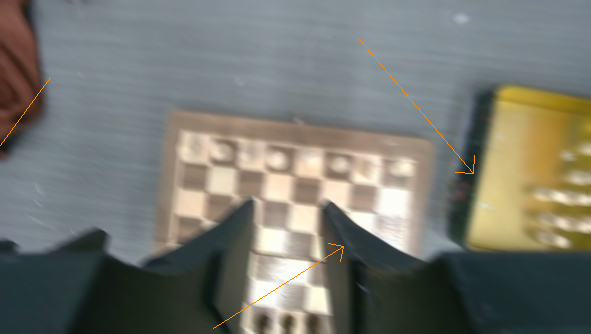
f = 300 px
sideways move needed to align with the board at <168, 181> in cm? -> 13.1 cm left
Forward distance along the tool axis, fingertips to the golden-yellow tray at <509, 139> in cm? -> 16.0 cm
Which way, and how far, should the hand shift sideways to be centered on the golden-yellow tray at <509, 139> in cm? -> 24.9 cm right
